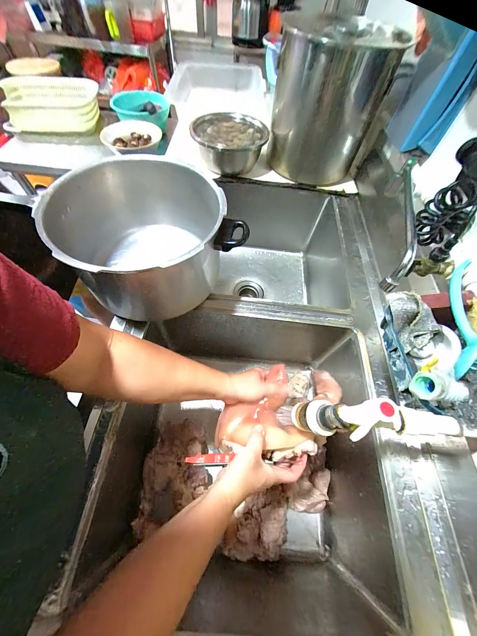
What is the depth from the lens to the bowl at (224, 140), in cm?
75.1
